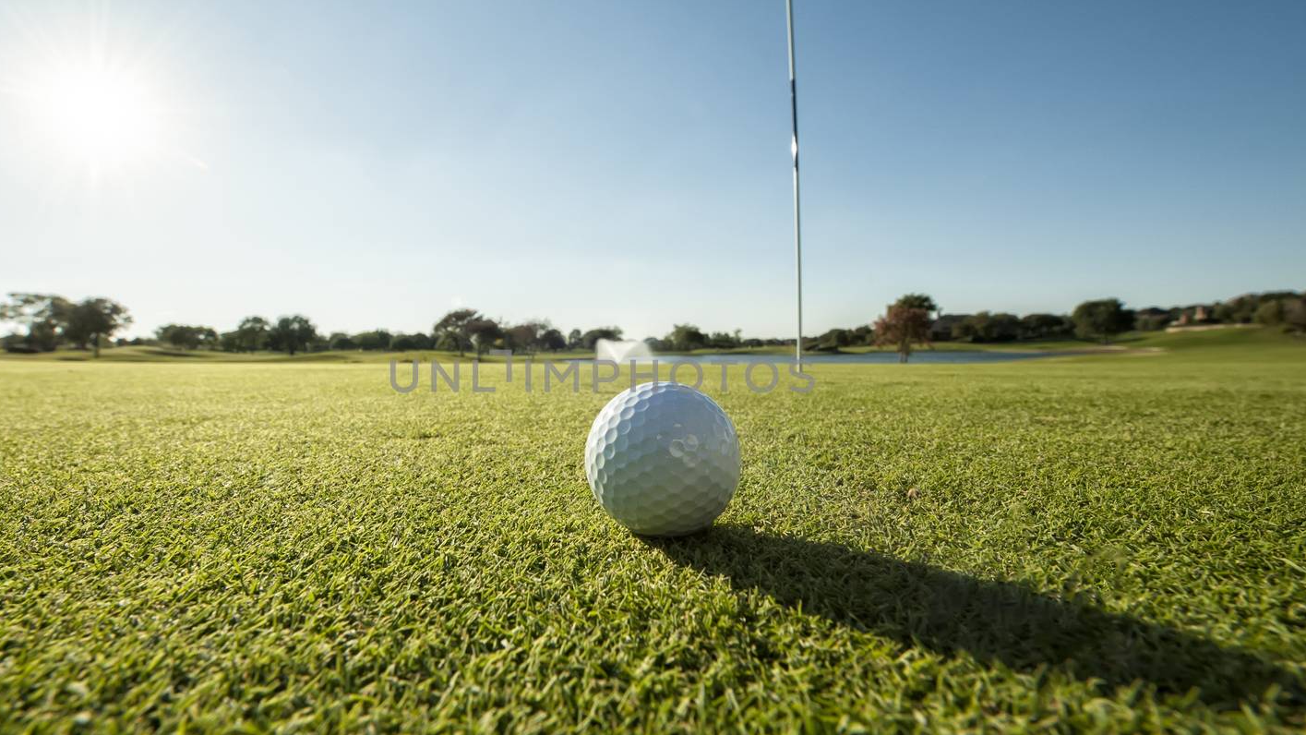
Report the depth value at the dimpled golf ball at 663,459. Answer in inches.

Around 6.8 in

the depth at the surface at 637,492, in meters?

Around 0.171 m

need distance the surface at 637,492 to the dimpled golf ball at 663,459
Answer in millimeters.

Around 11 mm

